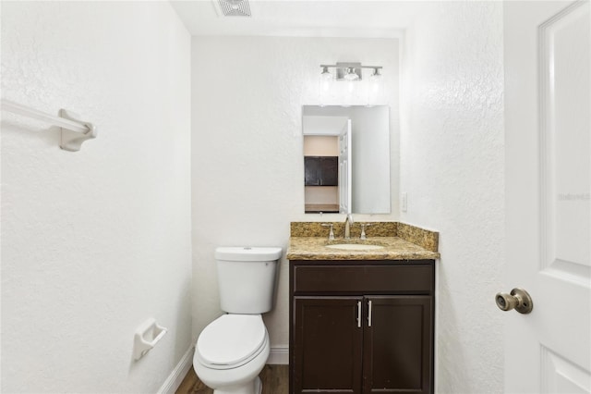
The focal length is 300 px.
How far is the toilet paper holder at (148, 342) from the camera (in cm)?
140.6
